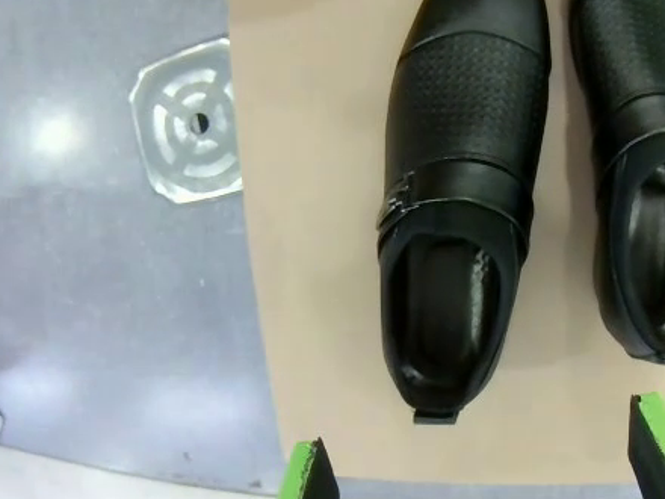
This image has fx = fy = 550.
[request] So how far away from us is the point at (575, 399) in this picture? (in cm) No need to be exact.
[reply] 36 centimetres
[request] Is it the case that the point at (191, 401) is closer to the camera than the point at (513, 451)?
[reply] no
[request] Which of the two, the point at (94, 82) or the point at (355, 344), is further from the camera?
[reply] the point at (94, 82)
